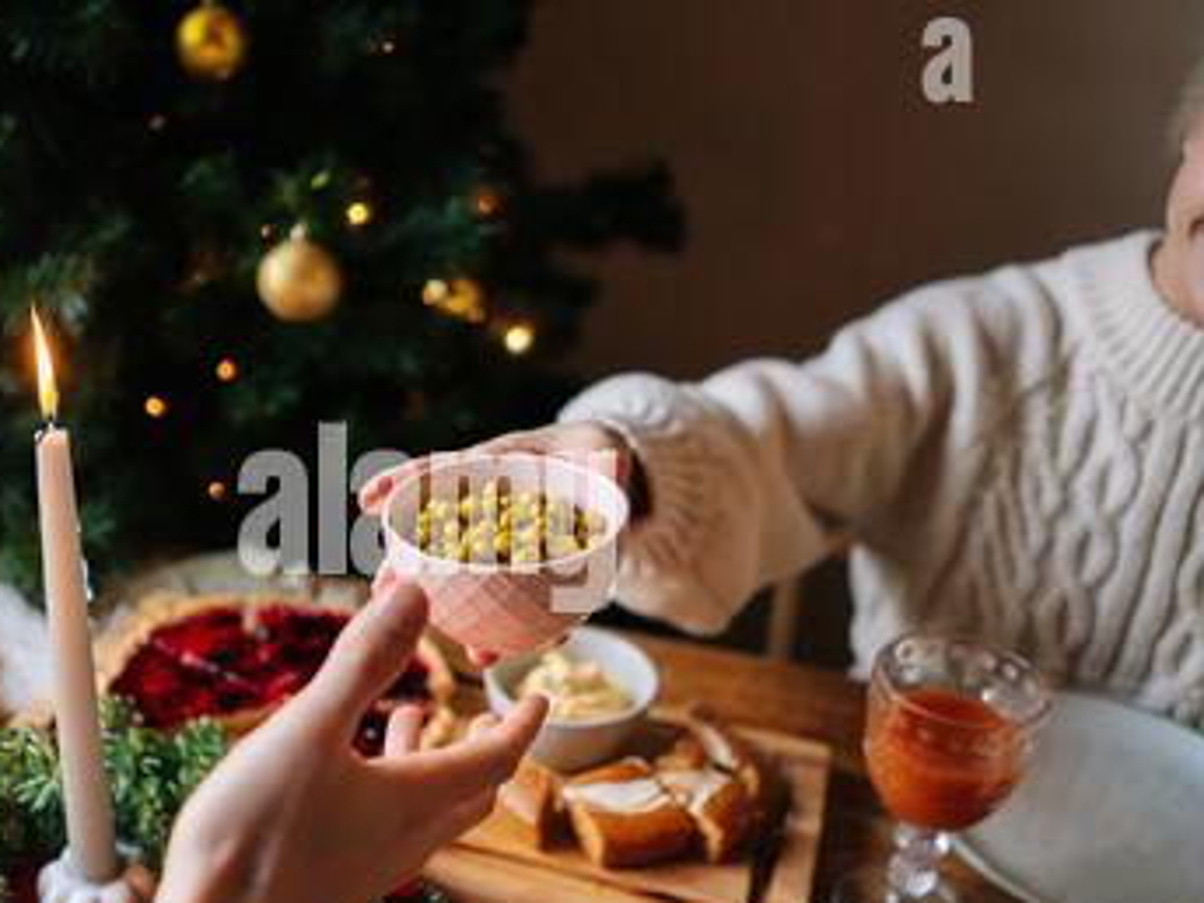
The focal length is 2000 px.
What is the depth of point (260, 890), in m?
0.716
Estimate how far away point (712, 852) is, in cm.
105.1
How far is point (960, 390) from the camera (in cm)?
128.1
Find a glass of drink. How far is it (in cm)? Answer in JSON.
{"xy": [939, 761], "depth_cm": 99.0}
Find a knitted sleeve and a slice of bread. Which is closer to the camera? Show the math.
Knitted sleeve: pixel (810, 442), depth: about 126.3 cm
Slice of bread: pixel (628, 817), depth: about 104.2 cm
Compare the depths: 104.2 < 126.3
Closer to the camera: slice of bread
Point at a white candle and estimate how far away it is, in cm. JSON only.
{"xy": [68, 642], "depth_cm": 88.4}
